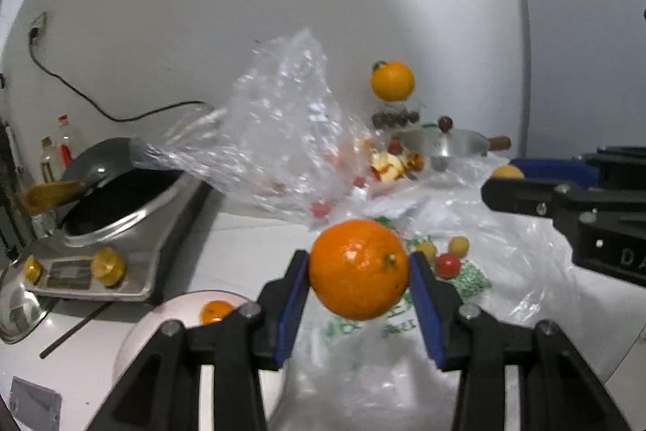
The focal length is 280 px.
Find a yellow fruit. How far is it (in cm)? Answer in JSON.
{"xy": [392, 79], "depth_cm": 54.4}
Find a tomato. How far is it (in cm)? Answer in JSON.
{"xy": [447, 265], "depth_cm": 26.7}
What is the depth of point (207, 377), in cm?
17.1
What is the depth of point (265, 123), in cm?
34.3
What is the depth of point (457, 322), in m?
0.073
